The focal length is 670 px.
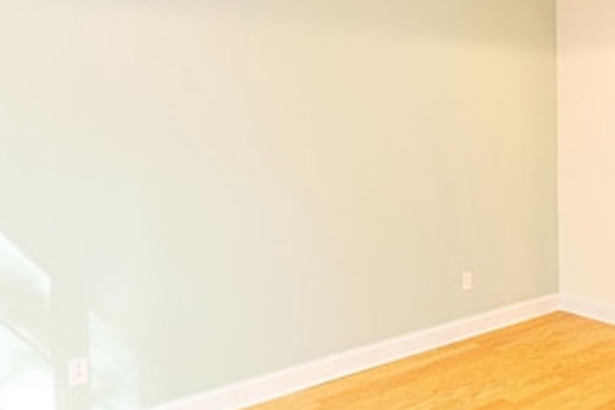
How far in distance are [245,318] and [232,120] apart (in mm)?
1085

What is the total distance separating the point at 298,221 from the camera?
13.1ft

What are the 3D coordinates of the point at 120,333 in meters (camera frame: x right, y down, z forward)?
(-0.87, 0.63, 3.56)

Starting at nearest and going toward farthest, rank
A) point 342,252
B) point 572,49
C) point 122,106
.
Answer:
point 122,106, point 342,252, point 572,49

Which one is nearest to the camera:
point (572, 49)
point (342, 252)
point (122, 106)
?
point (122, 106)

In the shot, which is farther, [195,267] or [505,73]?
[505,73]

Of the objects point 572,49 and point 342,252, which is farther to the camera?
point 572,49

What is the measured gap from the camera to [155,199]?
3602mm

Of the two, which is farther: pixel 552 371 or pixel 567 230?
pixel 567 230

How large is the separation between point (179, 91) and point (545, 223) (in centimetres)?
300

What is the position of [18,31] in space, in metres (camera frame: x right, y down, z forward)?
(-1.22, -0.76, 3.28)

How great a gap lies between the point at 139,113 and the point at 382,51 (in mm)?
1535

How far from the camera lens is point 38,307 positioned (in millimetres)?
3364

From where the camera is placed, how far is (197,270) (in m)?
3.72

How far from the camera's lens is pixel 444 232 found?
4586mm

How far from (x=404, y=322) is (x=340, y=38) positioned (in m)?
1.87

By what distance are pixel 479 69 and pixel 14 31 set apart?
2.85m

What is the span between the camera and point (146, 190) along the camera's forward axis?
11.7ft

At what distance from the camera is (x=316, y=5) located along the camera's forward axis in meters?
3.97

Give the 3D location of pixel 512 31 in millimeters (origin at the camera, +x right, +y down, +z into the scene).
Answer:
(1534, -1297, 4830)

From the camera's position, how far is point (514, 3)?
4.82 metres

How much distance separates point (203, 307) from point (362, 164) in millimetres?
1264

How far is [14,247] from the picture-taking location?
3.31m
